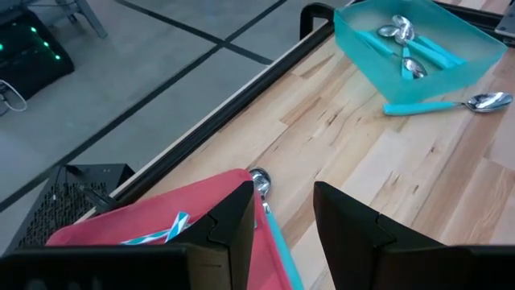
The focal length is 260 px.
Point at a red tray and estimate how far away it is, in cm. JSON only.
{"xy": [146, 217], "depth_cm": 34.3}
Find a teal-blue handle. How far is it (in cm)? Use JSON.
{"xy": [410, 109], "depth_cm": 42.8}
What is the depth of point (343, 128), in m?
0.436
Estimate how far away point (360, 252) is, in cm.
6.6
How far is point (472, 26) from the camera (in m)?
0.461
